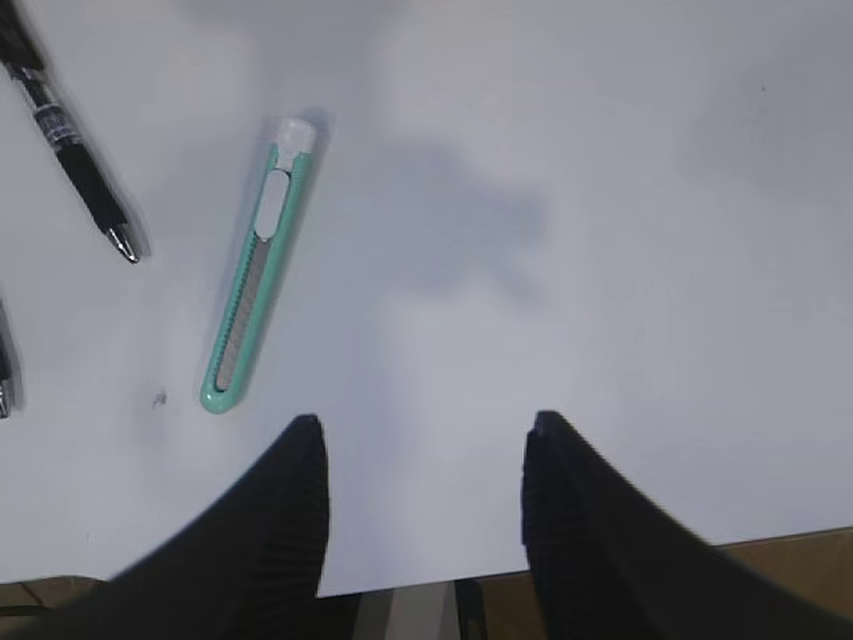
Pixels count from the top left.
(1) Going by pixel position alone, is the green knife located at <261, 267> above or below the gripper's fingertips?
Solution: Above
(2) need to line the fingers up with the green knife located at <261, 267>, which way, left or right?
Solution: Left
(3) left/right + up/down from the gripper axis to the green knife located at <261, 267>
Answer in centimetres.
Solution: 6.4 cm to the left; 2.9 cm down
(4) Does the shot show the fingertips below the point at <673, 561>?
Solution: No
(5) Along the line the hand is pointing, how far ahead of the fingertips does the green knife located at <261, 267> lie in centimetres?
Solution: 15.5 cm
